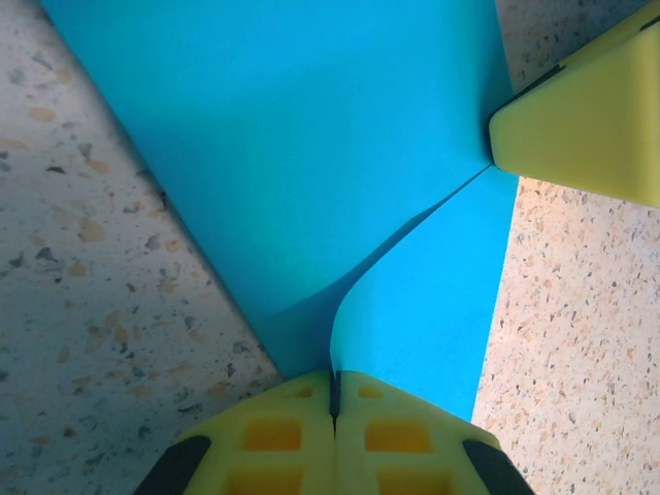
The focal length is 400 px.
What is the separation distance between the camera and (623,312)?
15.6 cm

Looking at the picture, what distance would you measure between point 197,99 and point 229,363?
0.052 m

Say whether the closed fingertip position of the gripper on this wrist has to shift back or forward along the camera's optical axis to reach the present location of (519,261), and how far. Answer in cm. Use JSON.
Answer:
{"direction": "forward", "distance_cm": 3.0}

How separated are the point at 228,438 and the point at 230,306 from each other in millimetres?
27

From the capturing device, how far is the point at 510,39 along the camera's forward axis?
110 mm

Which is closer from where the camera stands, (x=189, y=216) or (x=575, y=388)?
(x=189, y=216)

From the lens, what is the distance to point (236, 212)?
7.9 centimetres

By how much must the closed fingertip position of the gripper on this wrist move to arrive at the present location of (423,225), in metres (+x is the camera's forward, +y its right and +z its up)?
(0.008, 0.022, 0.040)

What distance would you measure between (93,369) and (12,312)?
0.016 meters

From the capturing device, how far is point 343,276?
0.300ft

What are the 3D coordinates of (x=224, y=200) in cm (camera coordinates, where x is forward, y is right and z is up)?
(7.7, -2.0, 0.9)

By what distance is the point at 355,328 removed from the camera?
94 millimetres

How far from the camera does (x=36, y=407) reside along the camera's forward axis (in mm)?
68

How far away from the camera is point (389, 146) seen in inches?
3.67

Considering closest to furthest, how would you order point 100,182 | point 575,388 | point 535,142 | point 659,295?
point 100,182 < point 535,142 < point 575,388 < point 659,295

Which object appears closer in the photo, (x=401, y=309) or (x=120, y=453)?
(x=120, y=453)

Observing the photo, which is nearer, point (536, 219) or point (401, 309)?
point (401, 309)

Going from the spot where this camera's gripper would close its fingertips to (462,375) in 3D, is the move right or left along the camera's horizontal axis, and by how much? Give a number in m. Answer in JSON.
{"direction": "right", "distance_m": 0.037}

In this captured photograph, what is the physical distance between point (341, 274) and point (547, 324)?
0.276 feet

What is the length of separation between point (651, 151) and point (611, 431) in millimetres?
137

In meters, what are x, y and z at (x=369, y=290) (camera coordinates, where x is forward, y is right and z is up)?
(0.095, 0.009, -0.010)

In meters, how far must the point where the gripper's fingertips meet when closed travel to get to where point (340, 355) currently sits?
0.009

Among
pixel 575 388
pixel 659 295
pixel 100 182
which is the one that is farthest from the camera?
pixel 659 295

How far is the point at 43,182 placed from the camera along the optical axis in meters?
0.065

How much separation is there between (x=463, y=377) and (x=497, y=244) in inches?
1.55

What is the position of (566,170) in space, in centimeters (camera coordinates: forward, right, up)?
(9.2, 5.4, 1.8)

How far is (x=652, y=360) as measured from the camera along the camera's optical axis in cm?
17.2
